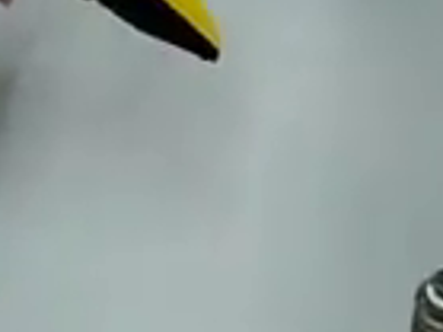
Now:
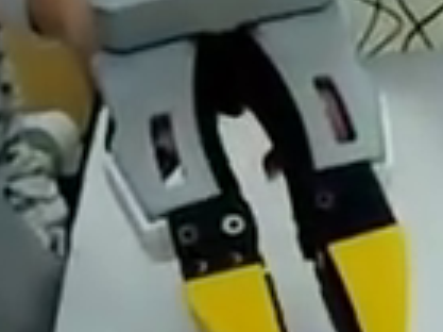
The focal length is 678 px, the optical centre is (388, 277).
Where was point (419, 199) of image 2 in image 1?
[276, 33]
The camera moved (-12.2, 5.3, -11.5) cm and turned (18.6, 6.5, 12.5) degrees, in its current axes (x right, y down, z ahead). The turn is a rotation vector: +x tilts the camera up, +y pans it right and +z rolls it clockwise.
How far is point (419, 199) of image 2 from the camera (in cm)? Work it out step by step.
Match in image 1: (276, 33)
Lens distortion: too large to triangulate
Depth ≈ 43.2 cm
